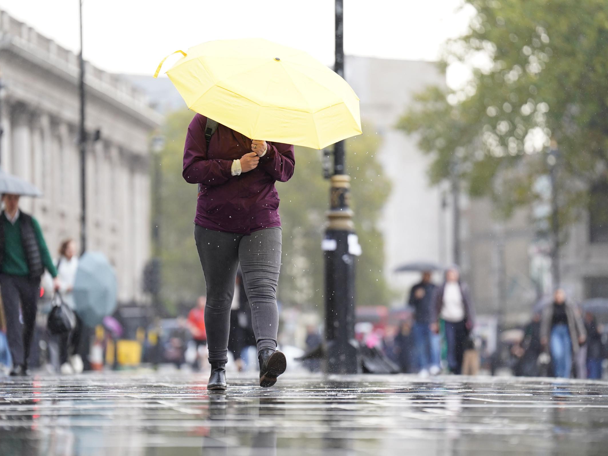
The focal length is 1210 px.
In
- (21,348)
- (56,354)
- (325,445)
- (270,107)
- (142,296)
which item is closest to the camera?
(325,445)

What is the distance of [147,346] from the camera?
38.7m

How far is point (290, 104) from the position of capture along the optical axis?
721 centimetres

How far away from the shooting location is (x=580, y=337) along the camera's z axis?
731 inches

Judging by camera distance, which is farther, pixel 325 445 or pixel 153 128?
pixel 153 128

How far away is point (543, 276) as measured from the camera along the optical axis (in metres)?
72.6

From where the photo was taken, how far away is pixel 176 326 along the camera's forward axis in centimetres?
4521

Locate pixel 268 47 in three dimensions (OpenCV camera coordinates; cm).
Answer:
(-23, -115, 769)

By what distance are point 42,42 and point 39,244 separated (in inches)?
1766

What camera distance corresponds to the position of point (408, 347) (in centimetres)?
2757

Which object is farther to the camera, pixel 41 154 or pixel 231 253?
pixel 41 154

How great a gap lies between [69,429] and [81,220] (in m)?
22.9

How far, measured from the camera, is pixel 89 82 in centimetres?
5950

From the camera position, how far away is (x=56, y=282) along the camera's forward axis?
12.2m

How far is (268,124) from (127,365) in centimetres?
2854

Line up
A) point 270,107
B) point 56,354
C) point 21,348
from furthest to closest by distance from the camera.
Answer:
point 56,354 > point 21,348 > point 270,107

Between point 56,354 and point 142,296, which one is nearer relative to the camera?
point 56,354

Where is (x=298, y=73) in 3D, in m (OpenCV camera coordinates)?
(-0.03, -0.95, 7.43)

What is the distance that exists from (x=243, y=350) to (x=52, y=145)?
41458mm

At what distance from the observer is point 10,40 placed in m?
49.8

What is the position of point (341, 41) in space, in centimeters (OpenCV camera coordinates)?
(42, -208, 1352)

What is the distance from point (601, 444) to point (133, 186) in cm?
6722

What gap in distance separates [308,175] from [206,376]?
195ft
